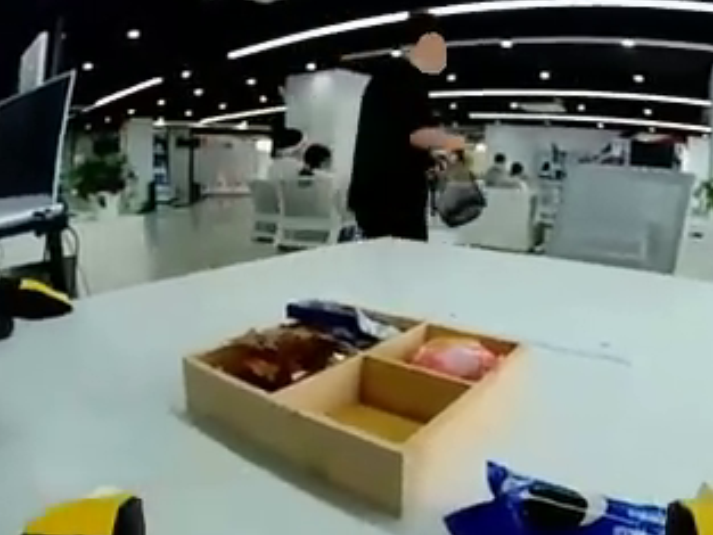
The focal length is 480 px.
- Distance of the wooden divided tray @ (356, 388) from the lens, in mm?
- 368 mm
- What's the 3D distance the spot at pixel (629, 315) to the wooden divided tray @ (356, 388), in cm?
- 46.3 cm
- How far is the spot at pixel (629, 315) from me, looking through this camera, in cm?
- 61.0 cm
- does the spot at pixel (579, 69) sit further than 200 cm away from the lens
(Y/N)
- Y
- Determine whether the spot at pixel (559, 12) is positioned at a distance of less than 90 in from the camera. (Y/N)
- N
